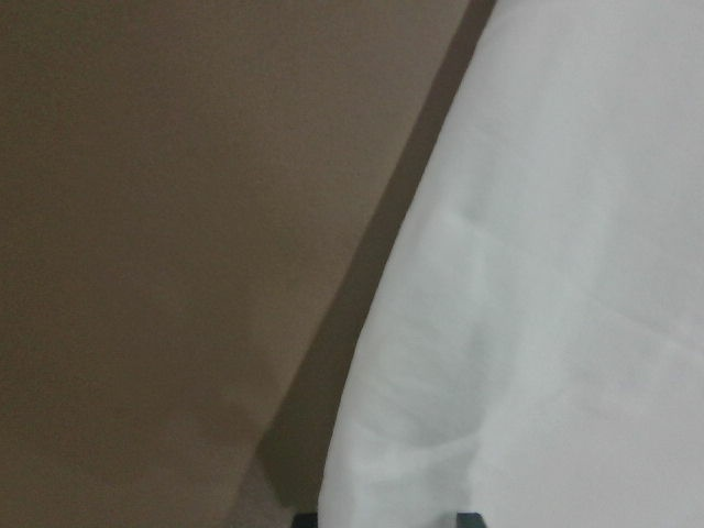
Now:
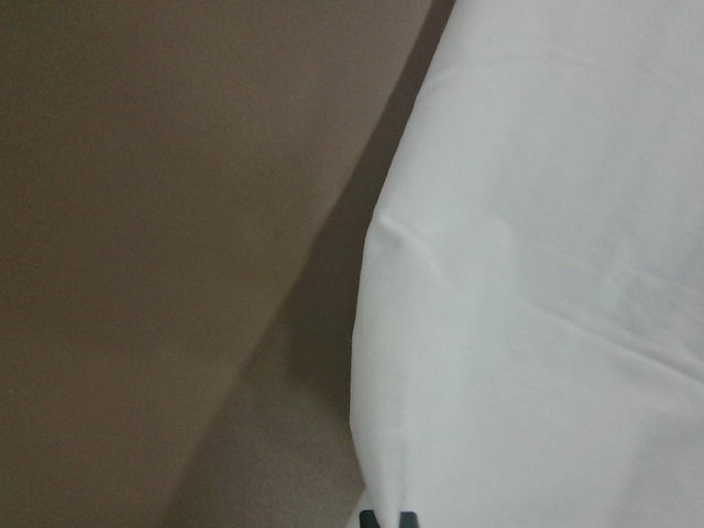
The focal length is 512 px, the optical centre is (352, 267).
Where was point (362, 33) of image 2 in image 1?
[405, 24]
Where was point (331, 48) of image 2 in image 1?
[368, 42]
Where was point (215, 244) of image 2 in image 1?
[222, 277]
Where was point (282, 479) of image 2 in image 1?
out of view
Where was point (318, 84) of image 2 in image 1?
[351, 85]
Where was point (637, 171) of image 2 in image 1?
out of view
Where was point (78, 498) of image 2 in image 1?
out of view
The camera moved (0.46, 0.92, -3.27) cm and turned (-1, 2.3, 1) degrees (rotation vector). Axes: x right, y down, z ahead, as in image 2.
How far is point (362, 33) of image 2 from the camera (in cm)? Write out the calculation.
Same point in image 1: (405, 24)
Lens distortion: small
With the camera's turn undone = (405, 24) rotated by (1, -2.3, -1) degrees = (380, 13)
Shift in y = 13 - 33 = -20 px
Pixels from centre = 13 - 267 = -254 px
Depth = (focal length · move down - pixels from centre · move ahead) / shift = (512 · 0.92 - (-254) · (-3.27)) / (-20) = (471.04 - 830.58) / (-20) = -359.54 / (-20) = 18.0 cm
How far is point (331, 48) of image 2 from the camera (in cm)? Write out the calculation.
Same point in image 1: (368, 42)
Lens distortion: small
With the camera's turn undone = (368, 42) rotated by (1, -2.3, -1) degrees = (343, 31)
Shift in y = 31 - 48 = -17 px
Pixels from centre = 31 - 267 = -236 px
Depth = (focal length · move down - pixels from centre · move ahead) / shift = (512 · 0.92 - (-236) · (-3.27)) / (-17) = (471.04 - 771.72) / (-17) = -300.68 / (-17) = 17.7 cm
